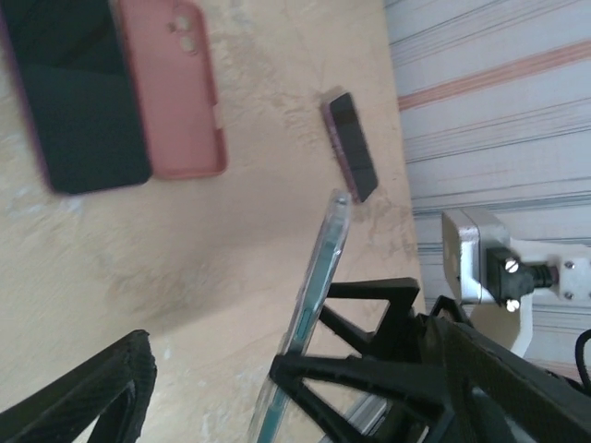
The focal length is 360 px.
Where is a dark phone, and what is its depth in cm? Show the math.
Position in the image: (78, 97)
Opposite edges: (25, 104), (128, 75)
Apparent size = √((128 − 25)² + (104 − 75)²) = 107 px
Actual size ≈ 7.1 cm
Depth = focal length × actual size ÷ apparent size = 360 × 7.1 ÷ 107 = 23.9 cm
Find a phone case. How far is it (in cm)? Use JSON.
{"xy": [164, 31], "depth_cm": 29.5}
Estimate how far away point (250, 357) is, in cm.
33.9
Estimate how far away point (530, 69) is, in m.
0.582
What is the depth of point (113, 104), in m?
0.252
